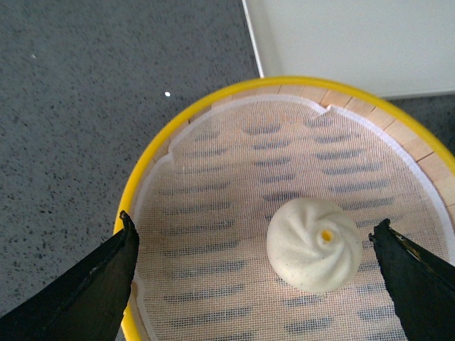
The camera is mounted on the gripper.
[request] L/R offset to the yellow-rimmed wooden steamer basket near (x=261, y=143) from the tips (inches)?
[reply] 0.7 to the right
[request] fingertips to the yellow-rimmed wooden steamer basket near (x=261, y=143), forward component along the tool axis only (inches)? Leave out the unit.
[reply] 4.6
